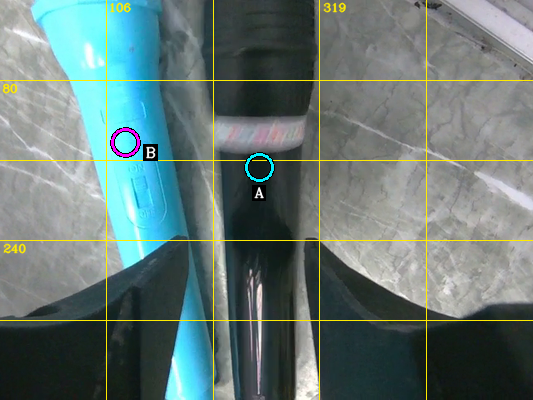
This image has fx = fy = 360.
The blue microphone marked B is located 6.6 cm from the end effector's fingertips.
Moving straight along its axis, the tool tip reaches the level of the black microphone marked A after 1.4 cm.
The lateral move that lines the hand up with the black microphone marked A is 0.6 cm right.
